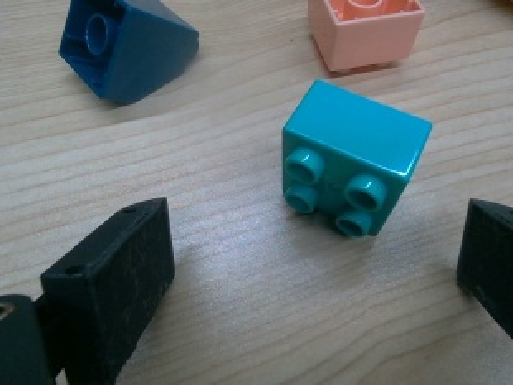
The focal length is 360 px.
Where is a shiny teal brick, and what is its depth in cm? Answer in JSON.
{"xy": [354, 141], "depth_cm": 8.5}
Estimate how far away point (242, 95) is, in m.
0.13
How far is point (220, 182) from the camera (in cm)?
11.6
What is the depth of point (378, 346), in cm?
9.3
